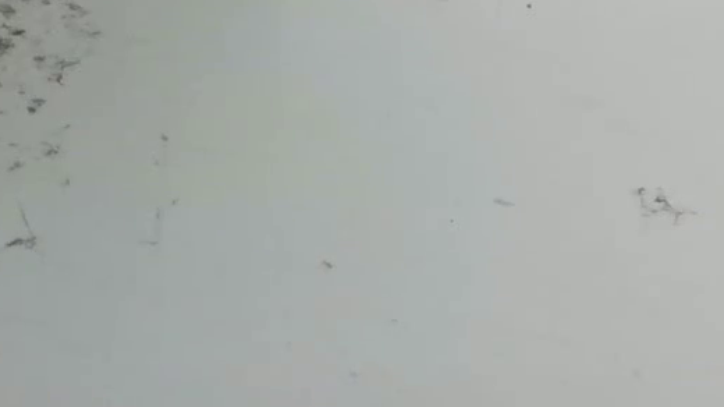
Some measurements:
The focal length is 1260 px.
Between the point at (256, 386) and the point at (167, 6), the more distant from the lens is the point at (167, 6).
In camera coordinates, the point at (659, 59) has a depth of 38.1cm.
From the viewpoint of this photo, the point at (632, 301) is 30.6cm away.
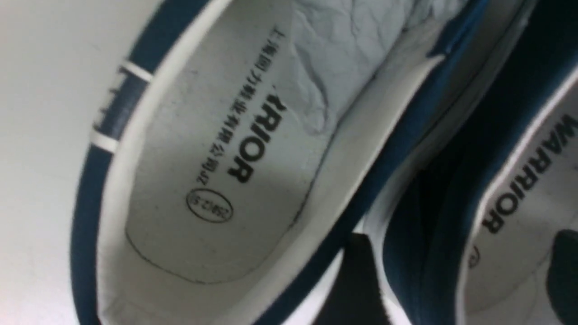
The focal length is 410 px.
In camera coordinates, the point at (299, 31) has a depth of 12.8cm.
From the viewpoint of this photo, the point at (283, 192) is 14.3cm away.
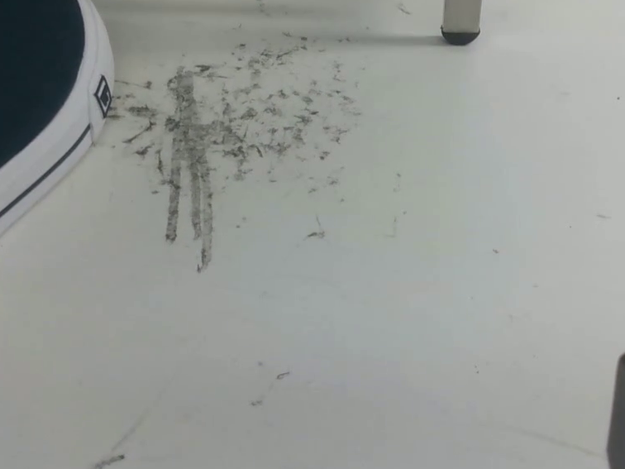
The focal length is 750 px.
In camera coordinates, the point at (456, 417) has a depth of 24.6cm.
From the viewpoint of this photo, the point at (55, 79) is 33.6cm away.
